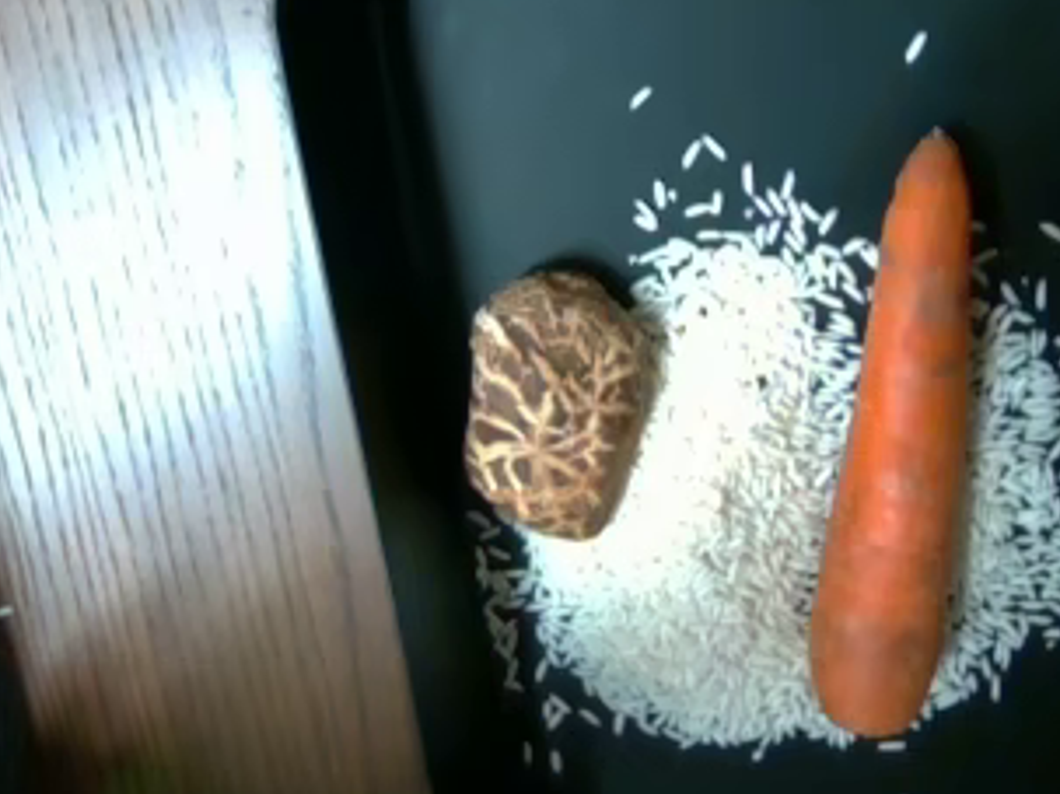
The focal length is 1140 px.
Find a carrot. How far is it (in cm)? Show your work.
Pixel: (890, 536)
Endpoints: (858, 734), (961, 166)
Span in the image = √((961 − 858)² + (734 − 166)²) = 577 px
Physical span ≈ 13.1 cm
Depth = focal length × physical span / span in the image = 1140 × 13.1 / 577 = 25.9 cm
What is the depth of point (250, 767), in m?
0.323
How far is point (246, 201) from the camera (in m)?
0.281
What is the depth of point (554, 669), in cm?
29.8
